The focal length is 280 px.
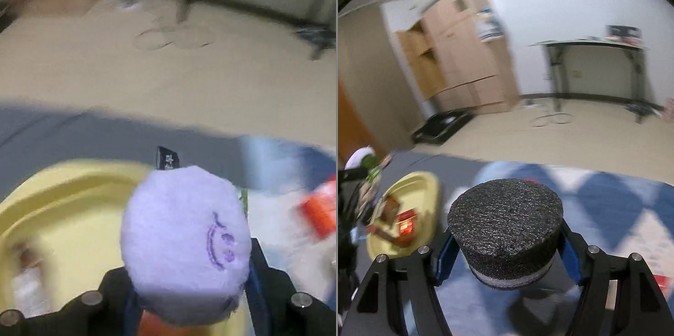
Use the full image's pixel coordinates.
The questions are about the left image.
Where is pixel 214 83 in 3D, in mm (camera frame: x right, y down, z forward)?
(205, -382, 1203)

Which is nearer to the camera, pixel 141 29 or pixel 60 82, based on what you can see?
pixel 60 82

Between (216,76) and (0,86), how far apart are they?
0.983m

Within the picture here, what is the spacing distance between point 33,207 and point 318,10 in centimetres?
216.4

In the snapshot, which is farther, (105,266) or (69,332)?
(105,266)

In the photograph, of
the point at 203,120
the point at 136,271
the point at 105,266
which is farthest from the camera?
the point at 203,120

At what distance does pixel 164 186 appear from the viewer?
10.2 cm

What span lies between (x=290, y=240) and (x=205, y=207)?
25.7 centimetres

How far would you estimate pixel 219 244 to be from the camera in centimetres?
9.5

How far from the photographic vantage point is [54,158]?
0.335m

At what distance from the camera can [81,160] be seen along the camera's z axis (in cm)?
33.9

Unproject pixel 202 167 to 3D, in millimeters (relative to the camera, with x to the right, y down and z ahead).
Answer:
(44, -1, 352)

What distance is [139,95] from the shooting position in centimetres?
108.8

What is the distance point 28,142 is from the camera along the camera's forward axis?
342 mm

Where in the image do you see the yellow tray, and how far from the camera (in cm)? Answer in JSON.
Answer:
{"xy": [69, 203], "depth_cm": 28.9}

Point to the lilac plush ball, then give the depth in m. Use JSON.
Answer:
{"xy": [185, 249], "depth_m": 0.092}

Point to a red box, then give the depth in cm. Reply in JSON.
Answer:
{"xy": [333, 203], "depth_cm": 30.9}

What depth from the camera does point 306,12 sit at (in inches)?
65.62

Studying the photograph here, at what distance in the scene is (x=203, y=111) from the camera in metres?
1.093

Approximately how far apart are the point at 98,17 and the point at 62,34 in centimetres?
26.1
